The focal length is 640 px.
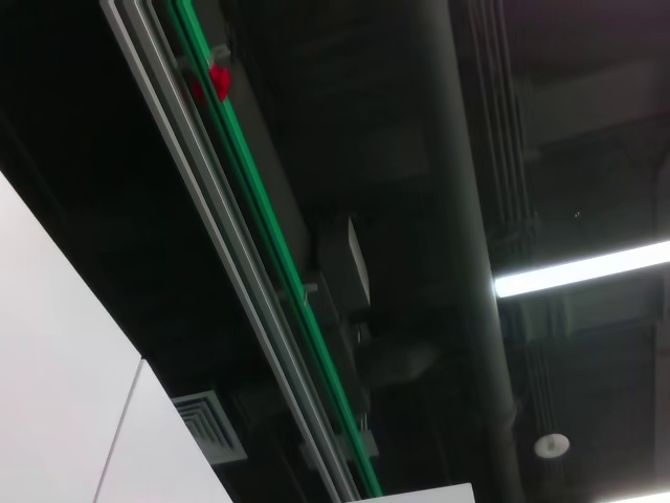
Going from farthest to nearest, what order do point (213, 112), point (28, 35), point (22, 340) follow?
point (28, 35), point (213, 112), point (22, 340)

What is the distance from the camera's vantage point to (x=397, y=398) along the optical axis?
3604 mm

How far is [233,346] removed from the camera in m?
3.373

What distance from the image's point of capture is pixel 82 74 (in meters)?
2.722

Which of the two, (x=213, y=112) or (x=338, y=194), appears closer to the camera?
(x=213, y=112)

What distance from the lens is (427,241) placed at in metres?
3.107

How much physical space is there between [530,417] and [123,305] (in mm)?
2376

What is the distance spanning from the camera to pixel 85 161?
2.892m

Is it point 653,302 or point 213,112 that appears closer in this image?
point 213,112

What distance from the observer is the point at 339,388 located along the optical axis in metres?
2.760

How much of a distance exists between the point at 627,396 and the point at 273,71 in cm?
264.6

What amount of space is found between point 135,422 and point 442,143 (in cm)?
178.1

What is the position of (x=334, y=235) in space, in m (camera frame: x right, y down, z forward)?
(0.025, -0.083, 2.625)

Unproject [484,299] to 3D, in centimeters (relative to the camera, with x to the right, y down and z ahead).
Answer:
(66.4, 18.7, 272.8)

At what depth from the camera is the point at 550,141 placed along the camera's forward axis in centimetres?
268.6

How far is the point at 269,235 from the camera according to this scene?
2311 mm

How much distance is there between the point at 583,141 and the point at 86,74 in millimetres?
2115

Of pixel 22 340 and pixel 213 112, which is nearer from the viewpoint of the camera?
pixel 22 340

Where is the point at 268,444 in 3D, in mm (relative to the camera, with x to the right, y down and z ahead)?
(-294, 930, 3140)

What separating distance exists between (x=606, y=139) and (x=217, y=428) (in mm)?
2186

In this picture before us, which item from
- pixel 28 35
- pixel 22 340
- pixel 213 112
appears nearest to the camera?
pixel 22 340

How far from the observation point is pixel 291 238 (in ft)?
8.280

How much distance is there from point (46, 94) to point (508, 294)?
2159mm
